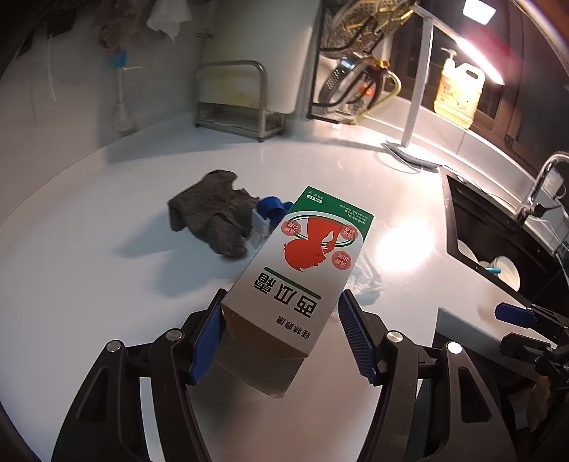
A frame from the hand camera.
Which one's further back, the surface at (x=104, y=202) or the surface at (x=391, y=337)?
surface at (x=104, y=202)

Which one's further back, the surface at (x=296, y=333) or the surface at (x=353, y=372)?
surface at (x=353, y=372)

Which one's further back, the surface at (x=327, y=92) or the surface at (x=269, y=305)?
surface at (x=327, y=92)

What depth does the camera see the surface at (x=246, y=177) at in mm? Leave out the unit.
298

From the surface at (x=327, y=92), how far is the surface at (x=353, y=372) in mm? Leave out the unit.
470

